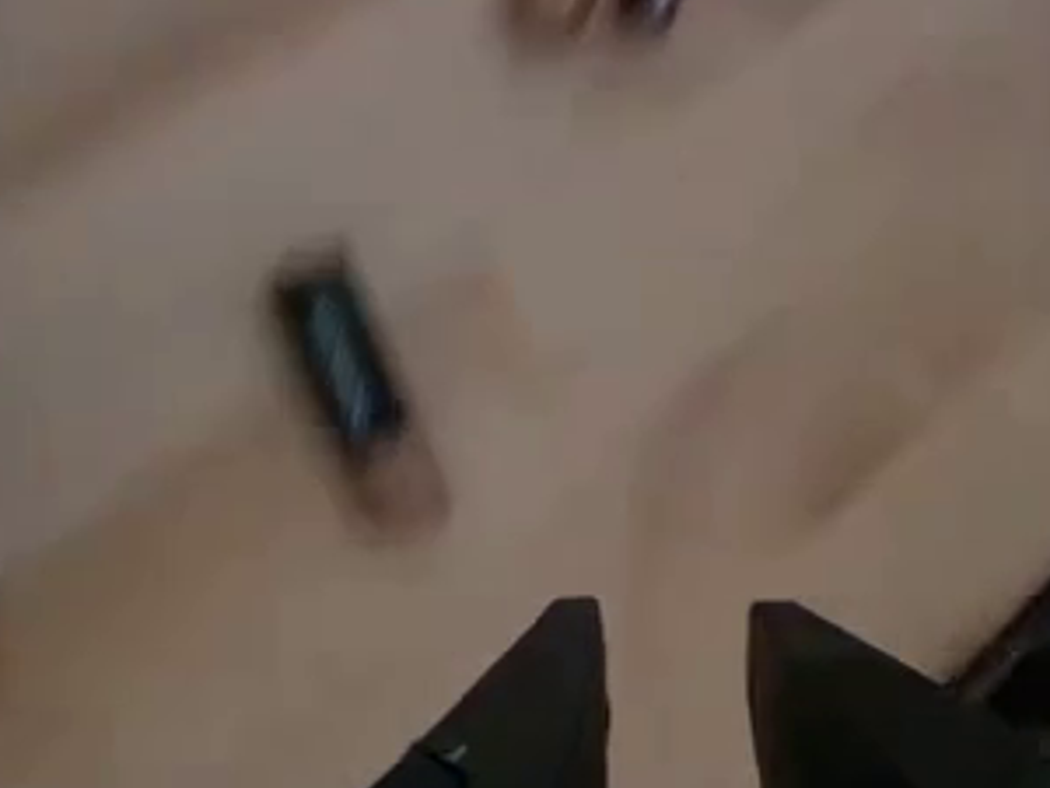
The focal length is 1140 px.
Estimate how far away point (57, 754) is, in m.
0.18
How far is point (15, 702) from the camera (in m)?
0.17
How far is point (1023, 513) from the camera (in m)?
0.28
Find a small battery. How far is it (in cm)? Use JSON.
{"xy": [390, 460], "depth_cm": 20.0}
